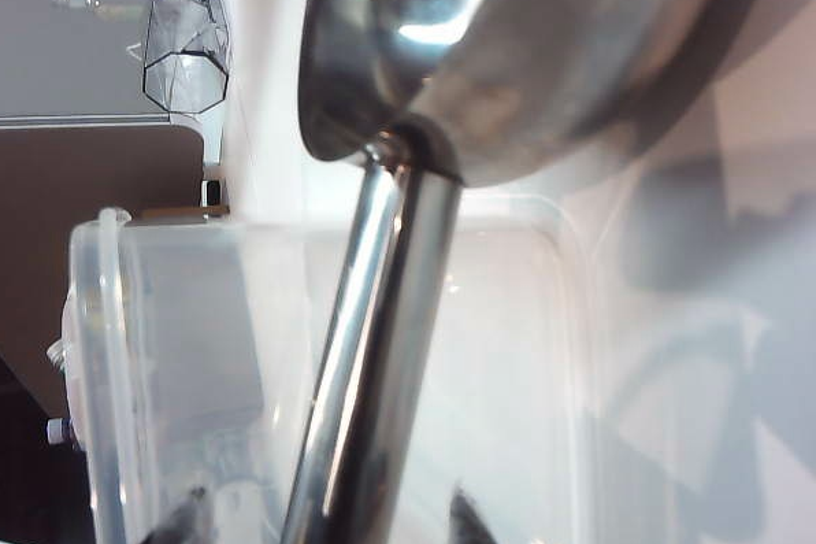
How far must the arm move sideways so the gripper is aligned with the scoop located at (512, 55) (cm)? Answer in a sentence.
Seen from the wrist camera, the scoop located at (512, 55) is offset from the fingertips by 2.6 cm to the right.
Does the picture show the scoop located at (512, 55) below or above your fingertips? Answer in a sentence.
In the picture, the scoop located at (512, 55) is above the fingertips.
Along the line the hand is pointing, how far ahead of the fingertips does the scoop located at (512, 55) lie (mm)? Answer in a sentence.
The gripper's remaining advance to be level with the scoop located at (512, 55) is 29 mm.
